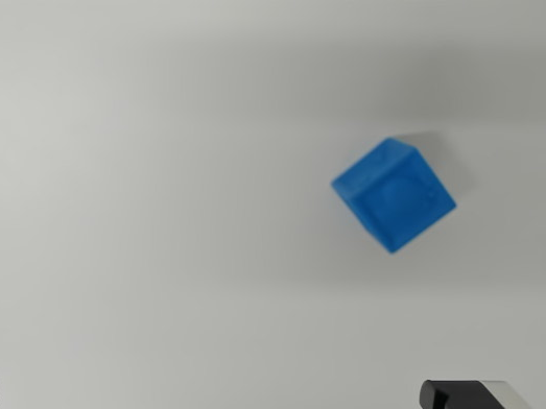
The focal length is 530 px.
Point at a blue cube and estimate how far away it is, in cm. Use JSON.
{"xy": [392, 190], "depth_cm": 35.8}
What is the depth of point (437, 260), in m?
0.43
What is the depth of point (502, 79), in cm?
38.6
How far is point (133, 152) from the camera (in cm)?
39.1
